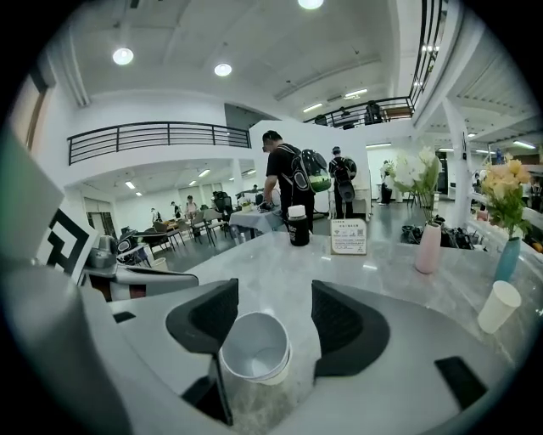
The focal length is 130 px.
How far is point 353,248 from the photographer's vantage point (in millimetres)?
378

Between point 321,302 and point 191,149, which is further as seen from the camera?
point 191,149

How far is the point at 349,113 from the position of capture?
3.40m

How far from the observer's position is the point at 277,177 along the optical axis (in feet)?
3.86

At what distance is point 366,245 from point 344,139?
11.713ft

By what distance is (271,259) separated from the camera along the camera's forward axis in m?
0.45

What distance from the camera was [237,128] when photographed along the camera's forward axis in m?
4.30

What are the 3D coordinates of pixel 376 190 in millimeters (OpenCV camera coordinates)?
(3685, -1086, 3882)

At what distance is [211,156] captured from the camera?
3669 mm

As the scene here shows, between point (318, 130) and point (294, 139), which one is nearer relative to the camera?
point (318, 130)

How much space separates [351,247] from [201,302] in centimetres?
44.0

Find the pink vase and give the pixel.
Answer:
[428, 248]

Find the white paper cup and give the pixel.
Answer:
(254, 347)

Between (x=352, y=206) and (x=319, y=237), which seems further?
(x=352, y=206)

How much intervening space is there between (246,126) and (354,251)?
603.4 centimetres

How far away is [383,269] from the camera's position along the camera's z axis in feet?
0.91

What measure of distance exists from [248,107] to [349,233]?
6.46m

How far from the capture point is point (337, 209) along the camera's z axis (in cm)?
282.7

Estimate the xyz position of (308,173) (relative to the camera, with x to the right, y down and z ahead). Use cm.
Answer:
(28.3, -39.4, 102.3)
